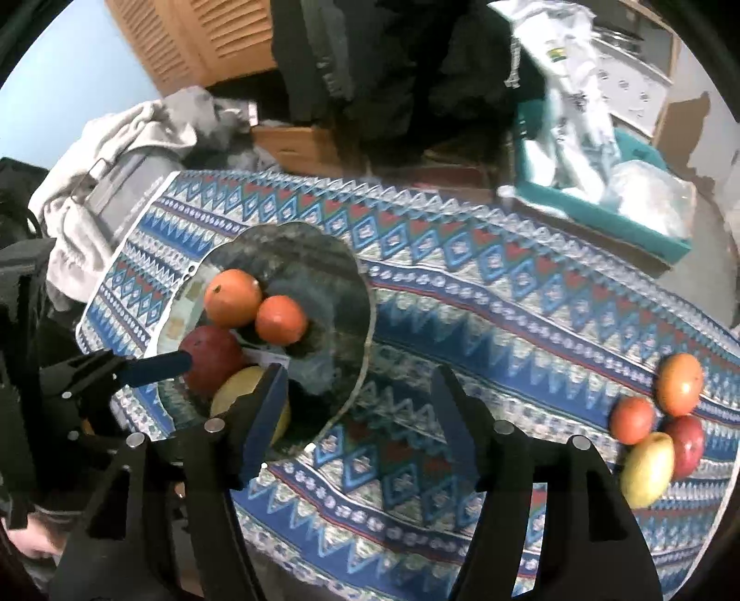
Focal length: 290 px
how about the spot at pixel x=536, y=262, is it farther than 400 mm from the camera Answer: no
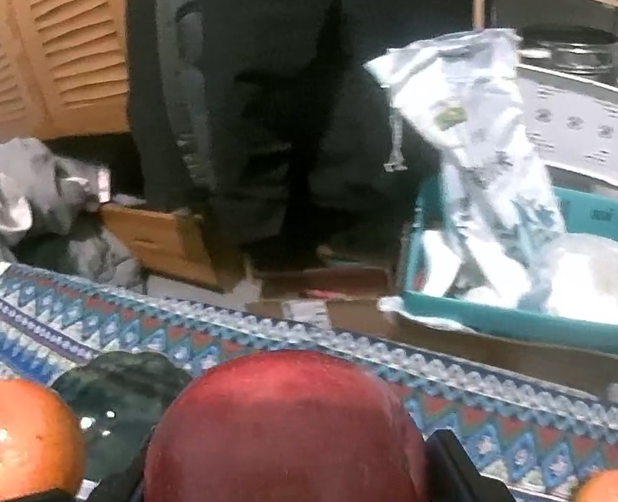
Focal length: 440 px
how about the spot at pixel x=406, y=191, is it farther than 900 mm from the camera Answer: no
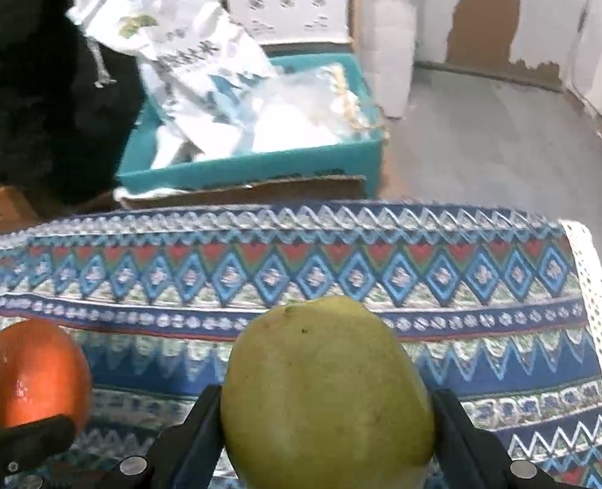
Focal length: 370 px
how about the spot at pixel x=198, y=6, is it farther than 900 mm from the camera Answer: no
